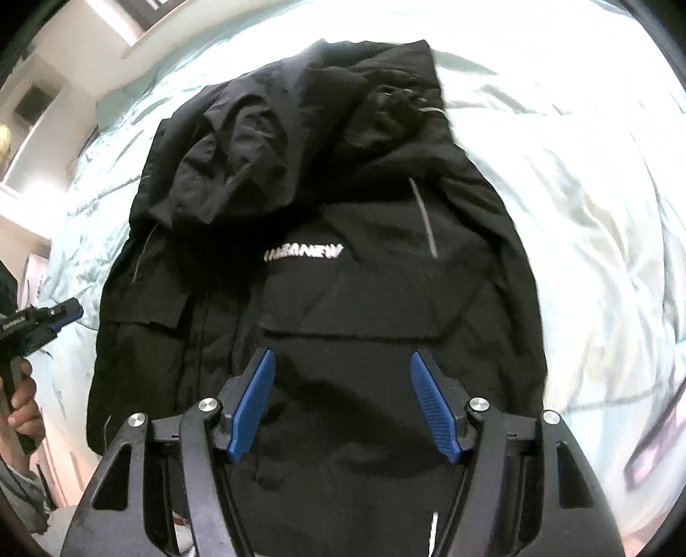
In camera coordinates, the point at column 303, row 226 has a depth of twenty-four centimetres.
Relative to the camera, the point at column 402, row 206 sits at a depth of twenty-two centimetres.
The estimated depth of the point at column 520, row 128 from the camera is twenty-two centimetres.
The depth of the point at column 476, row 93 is twenty-five centimetres.
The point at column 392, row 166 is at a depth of twenty-two centimetres.
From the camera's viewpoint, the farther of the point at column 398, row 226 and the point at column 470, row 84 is the point at column 470, row 84.
